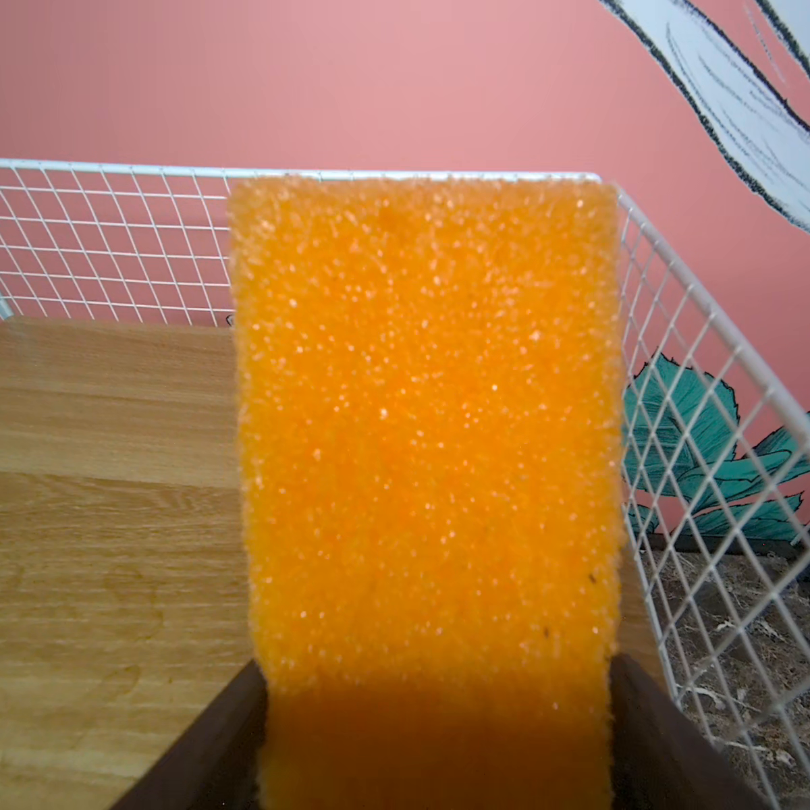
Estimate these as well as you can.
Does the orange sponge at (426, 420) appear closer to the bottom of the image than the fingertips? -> no
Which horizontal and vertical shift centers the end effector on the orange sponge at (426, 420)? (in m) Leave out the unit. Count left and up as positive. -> 0.000, 0.057
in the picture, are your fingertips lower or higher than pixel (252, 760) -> higher
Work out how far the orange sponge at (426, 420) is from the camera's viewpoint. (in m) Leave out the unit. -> 0.067
